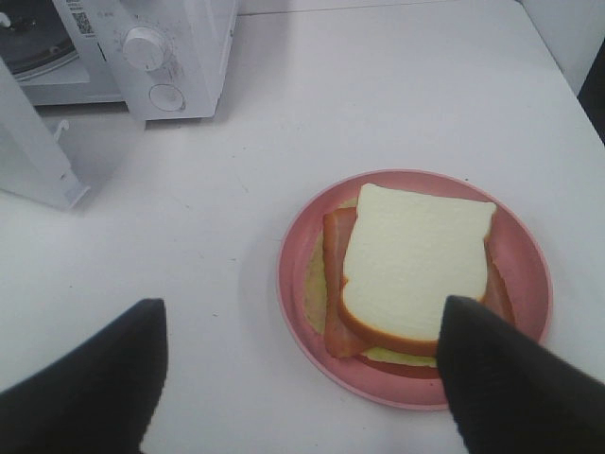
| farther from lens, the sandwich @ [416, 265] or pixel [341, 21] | pixel [341, 21] |
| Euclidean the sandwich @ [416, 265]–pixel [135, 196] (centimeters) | 29.2 |
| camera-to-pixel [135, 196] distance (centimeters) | 48.2 |
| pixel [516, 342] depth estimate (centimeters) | 9.3 |
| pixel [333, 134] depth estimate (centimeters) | 52.1 |
